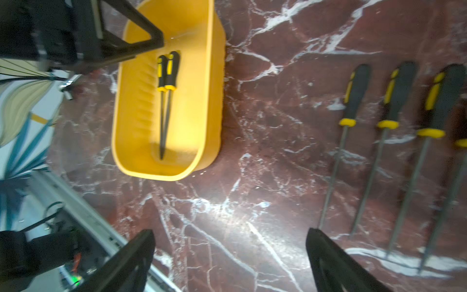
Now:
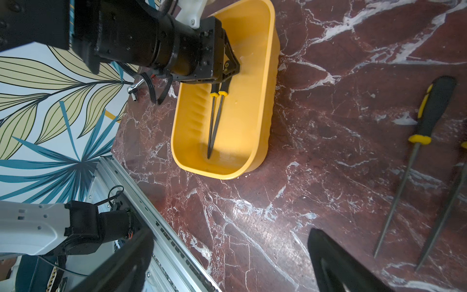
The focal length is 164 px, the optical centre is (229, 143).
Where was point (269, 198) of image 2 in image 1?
[226, 192]
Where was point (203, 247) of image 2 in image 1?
[163, 254]
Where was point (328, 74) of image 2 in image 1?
[272, 65]
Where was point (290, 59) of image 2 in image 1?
[236, 50]
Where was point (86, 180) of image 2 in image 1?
[15, 202]
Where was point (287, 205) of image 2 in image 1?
[242, 197]
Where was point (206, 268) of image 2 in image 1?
[168, 275]
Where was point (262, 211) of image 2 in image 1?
[219, 207]
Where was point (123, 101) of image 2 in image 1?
[57, 102]
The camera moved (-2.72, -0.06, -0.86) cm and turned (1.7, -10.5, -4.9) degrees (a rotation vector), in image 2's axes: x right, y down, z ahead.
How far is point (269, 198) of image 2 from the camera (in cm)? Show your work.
Same point in image 1: (226, 192)
Lens distortion: small
With the camera's turn undone = (226, 192) rotated by (-1.7, 10.5, 4.9) degrees = (252, 199)
Parallax in x = 252 − 269 = -17 px
Pixels from centre = 252 − 229 = 23 px
Depth = (focal length × move right − pixels from centre × move ahead) ÷ parallax = (164 × (-2.72) − 23 × (-0.86)) ÷ (-17) = (-446.08 − (-19.78)) ÷ (-17) = -426.3 ÷ (-17) = 25.1 cm
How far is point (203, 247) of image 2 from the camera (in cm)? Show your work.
Same point in image 1: (163, 254)
Lens distortion: small, but non-square pixels can throw off triangulation
Estimated depth ≈ 29.3 cm
